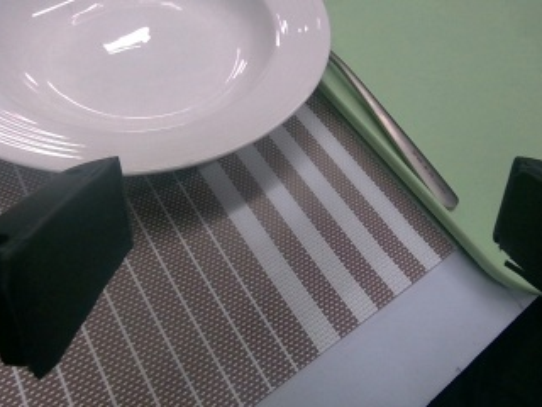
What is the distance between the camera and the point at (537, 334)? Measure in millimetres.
I'd say 183 millimetres.
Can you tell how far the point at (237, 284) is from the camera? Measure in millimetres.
Close to 168 millimetres.
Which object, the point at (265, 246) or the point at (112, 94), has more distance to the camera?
I'd go with the point at (112, 94).
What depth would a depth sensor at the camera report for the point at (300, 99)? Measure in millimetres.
Looks like 181 millimetres.
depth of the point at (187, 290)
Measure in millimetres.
It's about 164 millimetres away.
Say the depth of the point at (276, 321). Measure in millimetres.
Estimated at 161 millimetres.
